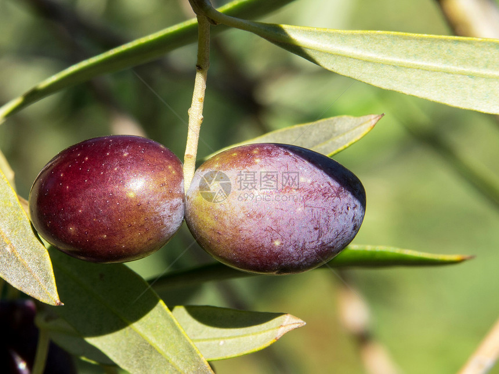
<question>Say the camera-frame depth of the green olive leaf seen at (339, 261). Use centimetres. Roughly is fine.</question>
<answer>Maybe 11 centimetres.</answer>
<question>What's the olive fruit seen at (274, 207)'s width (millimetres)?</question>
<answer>I'd put it at 16 millimetres.</answer>
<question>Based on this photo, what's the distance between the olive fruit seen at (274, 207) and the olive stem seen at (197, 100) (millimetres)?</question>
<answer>Looks like 16 millimetres.</answer>
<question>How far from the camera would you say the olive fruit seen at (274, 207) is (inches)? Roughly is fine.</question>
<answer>It's roughly 3 inches from the lens.</answer>
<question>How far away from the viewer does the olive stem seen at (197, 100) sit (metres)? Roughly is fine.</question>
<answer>Roughly 0.09 metres.</answer>
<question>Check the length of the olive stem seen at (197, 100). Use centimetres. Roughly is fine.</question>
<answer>Looks like 2 centimetres.</answer>
